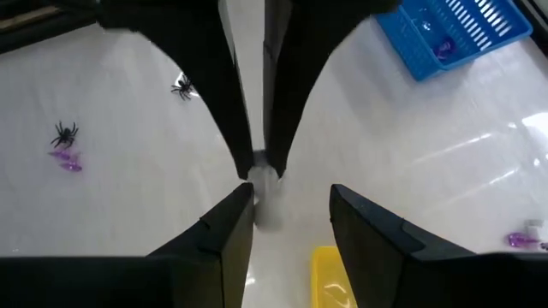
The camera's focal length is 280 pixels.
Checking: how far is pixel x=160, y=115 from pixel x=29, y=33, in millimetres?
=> around 195 millimetres
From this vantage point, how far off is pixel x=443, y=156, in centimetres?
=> around 30.1 centimetres
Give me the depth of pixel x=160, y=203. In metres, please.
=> around 0.288 metres
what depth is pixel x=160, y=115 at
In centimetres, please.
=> around 31.1 centimetres
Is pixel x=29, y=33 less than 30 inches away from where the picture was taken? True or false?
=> true
